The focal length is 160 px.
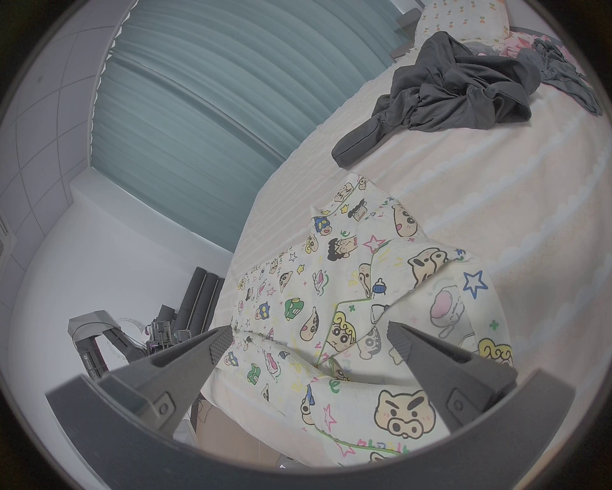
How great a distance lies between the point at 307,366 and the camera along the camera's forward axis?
0.177m

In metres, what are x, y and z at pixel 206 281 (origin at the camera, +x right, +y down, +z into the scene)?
(-1.322, 0.480, 1.970)

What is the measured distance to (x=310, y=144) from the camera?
86.7cm

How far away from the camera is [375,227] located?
21.0 centimetres

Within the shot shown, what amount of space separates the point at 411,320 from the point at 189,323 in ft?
7.198

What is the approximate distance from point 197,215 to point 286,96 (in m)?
1.728

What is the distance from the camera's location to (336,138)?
1.903 feet

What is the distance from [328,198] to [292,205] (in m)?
0.206

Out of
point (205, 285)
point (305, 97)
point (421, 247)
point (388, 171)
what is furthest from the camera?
point (205, 285)

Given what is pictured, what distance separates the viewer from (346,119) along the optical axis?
63.2 centimetres

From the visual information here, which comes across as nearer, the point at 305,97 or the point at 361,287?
the point at 361,287

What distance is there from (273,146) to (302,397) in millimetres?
1620

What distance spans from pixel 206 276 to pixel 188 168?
1.369 metres

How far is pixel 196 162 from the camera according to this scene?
1.411 m

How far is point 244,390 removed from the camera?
0.268m

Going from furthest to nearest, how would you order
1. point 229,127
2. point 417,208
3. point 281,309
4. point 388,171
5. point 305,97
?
point 229,127, point 305,97, point 281,309, point 388,171, point 417,208

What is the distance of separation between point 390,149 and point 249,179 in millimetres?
1592

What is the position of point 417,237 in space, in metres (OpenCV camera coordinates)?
(0.129, -0.009, 0.169)

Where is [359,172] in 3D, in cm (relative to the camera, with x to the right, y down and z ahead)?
(12.0, -16.3, 34.0)

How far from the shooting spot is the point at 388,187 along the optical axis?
250mm

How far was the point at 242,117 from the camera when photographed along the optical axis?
113.2 centimetres

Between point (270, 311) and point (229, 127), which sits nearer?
point (270, 311)

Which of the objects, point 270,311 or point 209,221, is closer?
point 270,311
